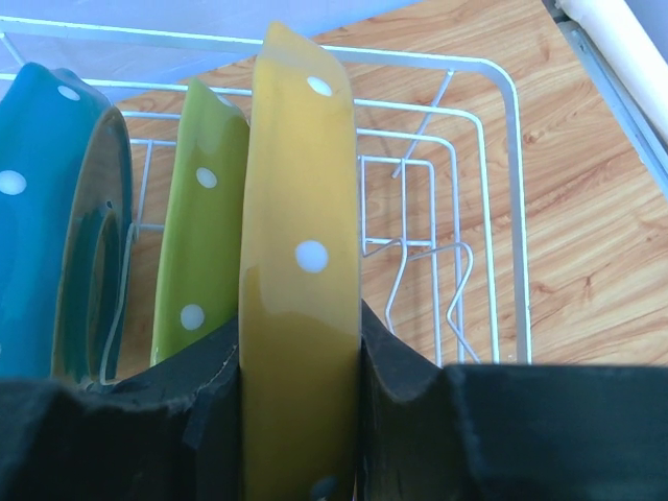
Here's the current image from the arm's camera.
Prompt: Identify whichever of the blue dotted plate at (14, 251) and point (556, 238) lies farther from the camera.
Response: Point (556, 238) is the farther one.

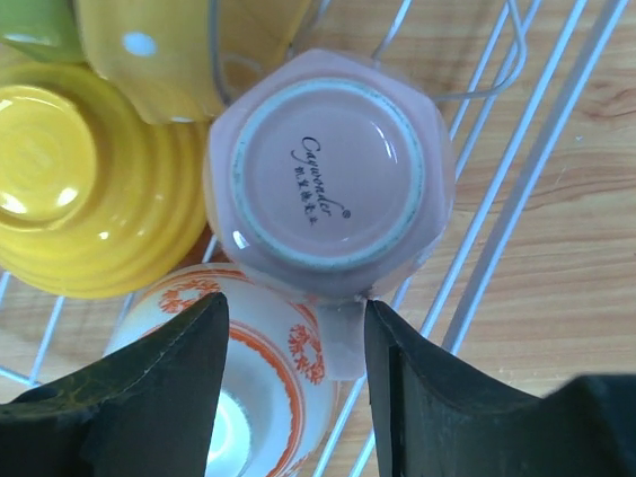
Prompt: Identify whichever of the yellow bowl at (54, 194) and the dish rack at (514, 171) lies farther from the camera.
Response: The dish rack is the farther one.

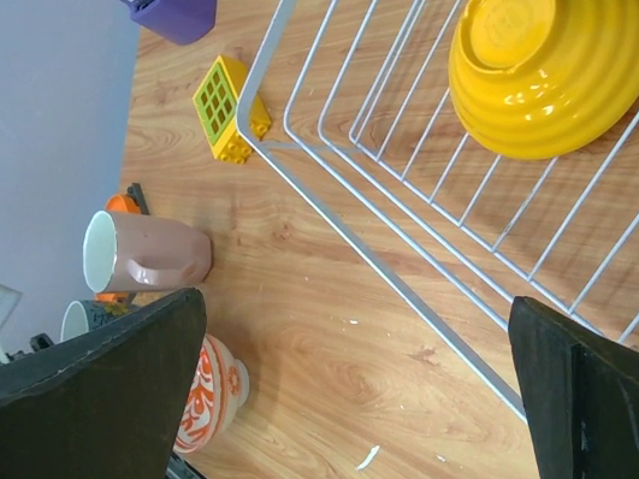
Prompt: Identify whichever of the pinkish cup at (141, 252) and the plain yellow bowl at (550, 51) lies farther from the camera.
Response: The pinkish cup is the farther one.

